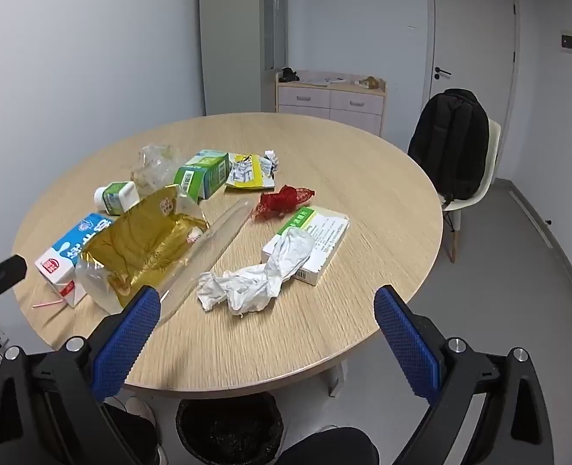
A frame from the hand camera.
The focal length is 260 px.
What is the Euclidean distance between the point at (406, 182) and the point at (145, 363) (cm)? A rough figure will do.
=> approx 45 centimeters
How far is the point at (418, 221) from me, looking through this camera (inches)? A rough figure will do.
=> Close to 13 inches.
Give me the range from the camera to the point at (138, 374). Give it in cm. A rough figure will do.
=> Its depth is about 16 centimeters.
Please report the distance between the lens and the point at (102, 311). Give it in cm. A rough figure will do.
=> Estimated at 20 centimeters.
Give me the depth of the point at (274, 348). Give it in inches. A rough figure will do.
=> Somewhere near 8 inches.
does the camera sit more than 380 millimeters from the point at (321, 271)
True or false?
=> False.
